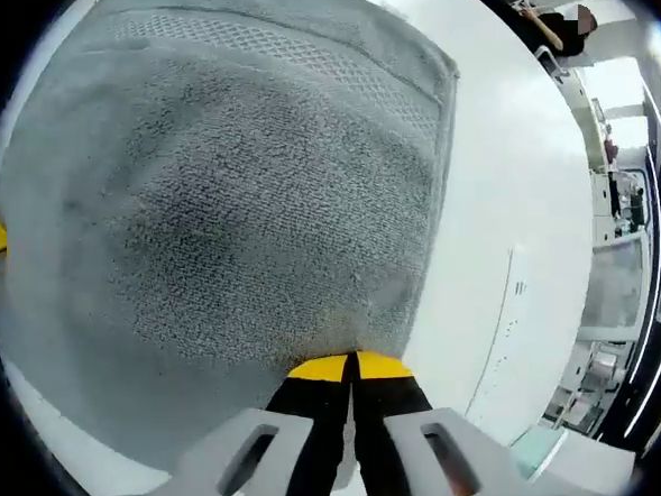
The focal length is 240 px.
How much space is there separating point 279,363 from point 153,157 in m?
0.106

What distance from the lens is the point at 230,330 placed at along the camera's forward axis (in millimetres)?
90

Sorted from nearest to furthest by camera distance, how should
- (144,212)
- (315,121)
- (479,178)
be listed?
(144,212) → (315,121) → (479,178)

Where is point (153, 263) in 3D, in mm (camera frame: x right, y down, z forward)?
(-71, 6, 75)

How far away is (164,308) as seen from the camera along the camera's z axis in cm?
7.8

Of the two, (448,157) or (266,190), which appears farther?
(448,157)

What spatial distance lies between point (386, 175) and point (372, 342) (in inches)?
3.36

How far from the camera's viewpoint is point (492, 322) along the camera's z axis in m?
0.162

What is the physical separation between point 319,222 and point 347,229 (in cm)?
1.3

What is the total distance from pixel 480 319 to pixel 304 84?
0.197 metres

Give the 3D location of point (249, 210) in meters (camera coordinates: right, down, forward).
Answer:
(-0.031, -0.014, 0.087)

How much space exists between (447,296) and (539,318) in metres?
0.210

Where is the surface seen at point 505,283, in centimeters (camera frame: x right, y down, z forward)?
(15.2, 3.2, 16.4)

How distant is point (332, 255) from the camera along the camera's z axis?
0.335 ft

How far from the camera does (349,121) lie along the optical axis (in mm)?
97

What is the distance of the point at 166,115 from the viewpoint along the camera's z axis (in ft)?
0.225

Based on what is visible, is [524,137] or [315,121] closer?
[315,121]

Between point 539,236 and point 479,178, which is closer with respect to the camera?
point 479,178

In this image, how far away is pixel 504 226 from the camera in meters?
0.159

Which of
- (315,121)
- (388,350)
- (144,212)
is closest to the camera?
(144,212)

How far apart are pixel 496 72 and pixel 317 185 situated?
0.888ft

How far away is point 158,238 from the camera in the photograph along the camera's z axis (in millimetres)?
74

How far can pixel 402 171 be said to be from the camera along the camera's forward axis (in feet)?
0.365
